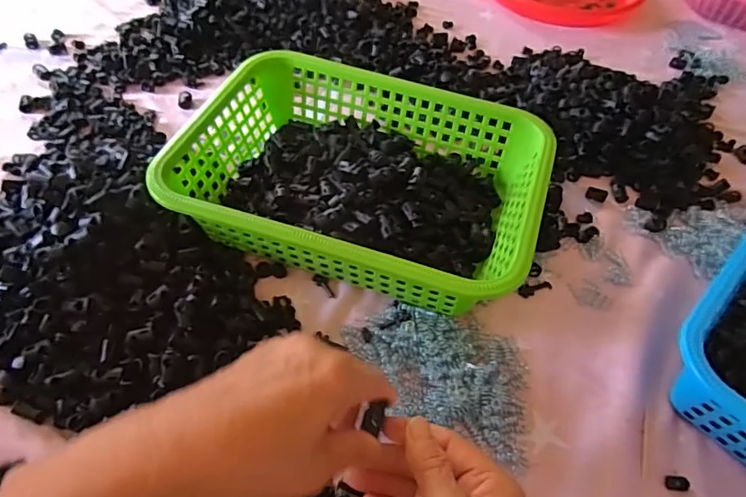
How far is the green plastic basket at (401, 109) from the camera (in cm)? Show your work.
Opposite edges: (156, 155), (535, 252)
Actual size ≈ 35.0 cm
Apparent size = √((535 − 156)² + (252 − 155)²) = 391 px
Focal length ≈ 510 px
Depth = focal length × actual size ÷ apparent size = 510 × 35.0 ÷ 391 = 45.7 cm
